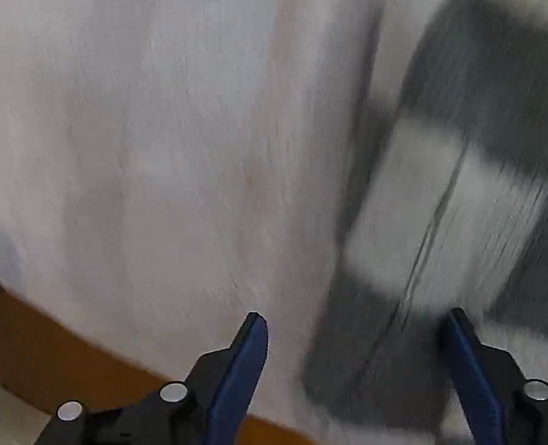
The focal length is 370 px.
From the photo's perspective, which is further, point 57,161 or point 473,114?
point 57,161

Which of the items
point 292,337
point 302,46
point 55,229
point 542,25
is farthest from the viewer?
point 55,229

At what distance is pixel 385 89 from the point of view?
11.5cm

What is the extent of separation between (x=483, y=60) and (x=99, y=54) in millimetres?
168

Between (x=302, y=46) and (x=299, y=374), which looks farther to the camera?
(x=299, y=374)

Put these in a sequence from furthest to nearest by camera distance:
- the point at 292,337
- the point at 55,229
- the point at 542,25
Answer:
the point at 55,229
the point at 292,337
the point at 542,25

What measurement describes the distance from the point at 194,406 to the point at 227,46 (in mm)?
125

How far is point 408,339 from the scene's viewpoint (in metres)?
0.132

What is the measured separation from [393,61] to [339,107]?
25 mm

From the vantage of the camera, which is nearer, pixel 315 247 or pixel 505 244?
pixel 505 244

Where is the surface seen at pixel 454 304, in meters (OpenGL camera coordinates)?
(0.065, -0.030, -0.122)

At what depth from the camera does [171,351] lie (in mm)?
188

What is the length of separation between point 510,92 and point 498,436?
0.340 ft

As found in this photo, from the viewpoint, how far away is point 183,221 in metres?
0.162

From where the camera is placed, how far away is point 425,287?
0.124m

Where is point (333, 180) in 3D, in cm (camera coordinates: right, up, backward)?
(2.1, 1.5, -13.2)

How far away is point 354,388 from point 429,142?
106 millimetres

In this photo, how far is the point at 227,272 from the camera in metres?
0.160

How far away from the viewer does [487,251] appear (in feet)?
0.373

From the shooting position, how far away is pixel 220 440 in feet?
0.244

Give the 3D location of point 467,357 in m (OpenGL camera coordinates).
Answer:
(0.054, -0.040, -0.092)

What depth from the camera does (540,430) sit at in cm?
5.2

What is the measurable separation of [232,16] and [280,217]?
0.274 feet
